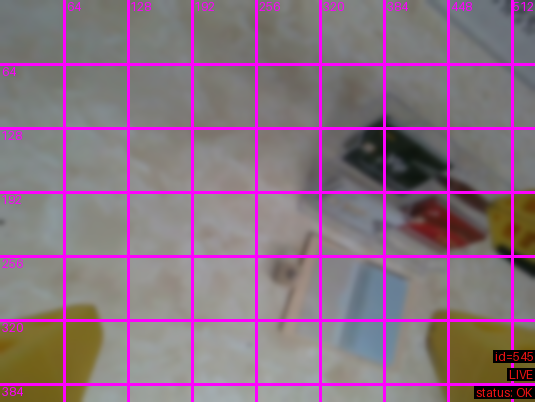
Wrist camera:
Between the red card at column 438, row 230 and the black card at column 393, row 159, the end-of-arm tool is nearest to the black card.
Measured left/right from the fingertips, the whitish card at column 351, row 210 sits 89 mm right.
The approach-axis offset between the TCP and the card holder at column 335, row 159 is 241 mm.
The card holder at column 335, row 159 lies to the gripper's right.
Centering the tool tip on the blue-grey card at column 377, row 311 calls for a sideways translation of 126 mm right.
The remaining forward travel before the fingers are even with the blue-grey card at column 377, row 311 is 204 mm.
